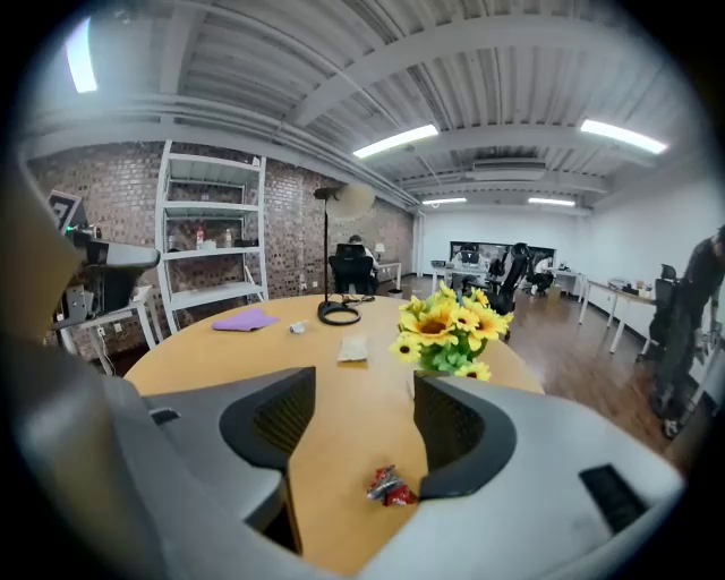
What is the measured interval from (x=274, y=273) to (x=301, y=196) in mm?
1307

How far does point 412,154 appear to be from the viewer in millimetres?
2484

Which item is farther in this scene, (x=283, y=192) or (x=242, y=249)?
(x=283, y=192)

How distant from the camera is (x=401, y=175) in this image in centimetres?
387.3

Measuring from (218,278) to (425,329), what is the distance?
238.6cm

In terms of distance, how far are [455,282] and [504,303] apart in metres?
1.866

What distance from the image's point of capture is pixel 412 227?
601.9 cm

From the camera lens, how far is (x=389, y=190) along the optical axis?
4200 millimetres

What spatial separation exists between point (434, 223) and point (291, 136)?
16.347 ft

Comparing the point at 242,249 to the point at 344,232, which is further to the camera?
the point at 344,232

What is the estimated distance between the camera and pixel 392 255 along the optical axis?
16.476 ft

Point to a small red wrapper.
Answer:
(387, 486)

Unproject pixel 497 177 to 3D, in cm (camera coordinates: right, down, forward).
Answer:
(277.2, -229.7, 257.6)

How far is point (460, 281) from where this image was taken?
3.235 metres

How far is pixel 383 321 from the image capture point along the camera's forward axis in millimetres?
544

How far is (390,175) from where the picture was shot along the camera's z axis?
392.8 centimetres

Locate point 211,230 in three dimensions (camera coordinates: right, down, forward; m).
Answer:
(-1.774, -0.699, 1.579)

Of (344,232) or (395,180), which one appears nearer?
(344,232)
